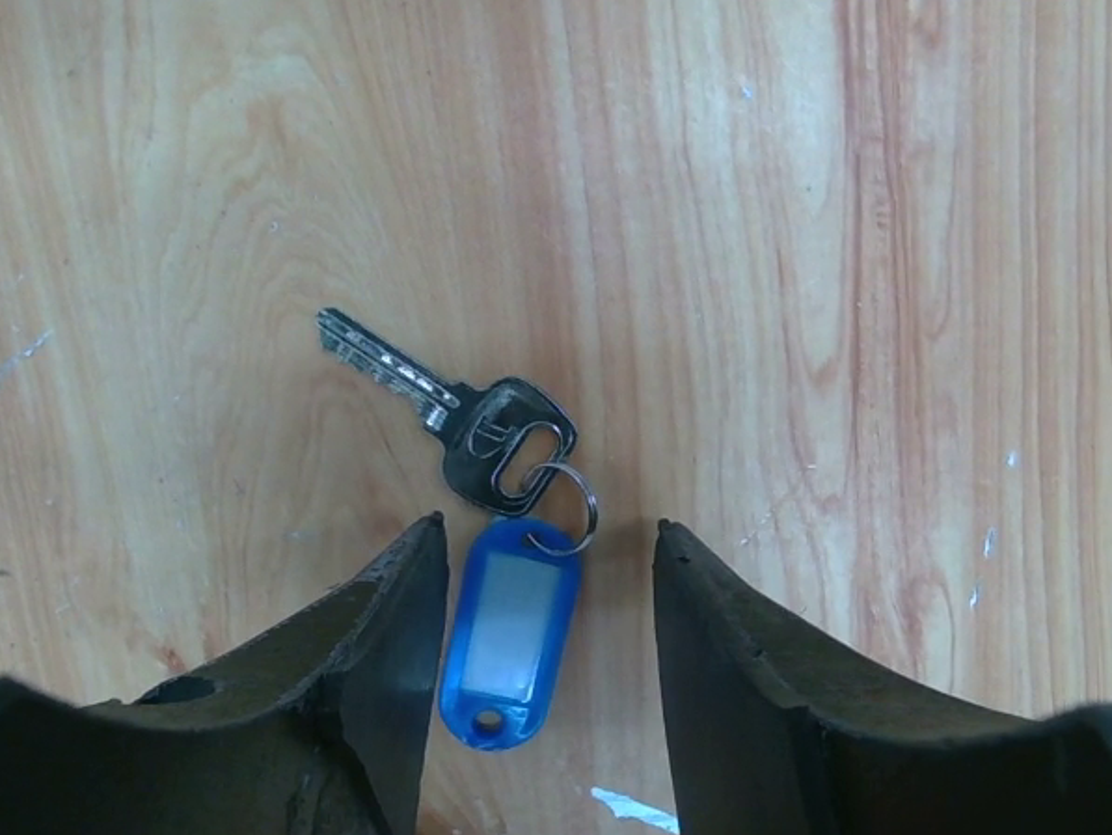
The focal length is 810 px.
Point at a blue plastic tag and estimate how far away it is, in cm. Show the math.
Position in the image: (518, 582)
Edges: (480, 747), (535, 519)
Apparent size = sqrt((535 - 480)**2 + (747 - 519)**2) = 235 px
Actual size ~ 4.7 cm
Depth = focal length * actual size / apparent size = 810 * 4.7 / 235 = 16.2 cm
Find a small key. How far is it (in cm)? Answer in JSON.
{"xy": [487, 420], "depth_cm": 15.0}
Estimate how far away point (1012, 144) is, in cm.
14.2
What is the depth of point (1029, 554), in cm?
15.5
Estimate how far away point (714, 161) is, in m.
0.14
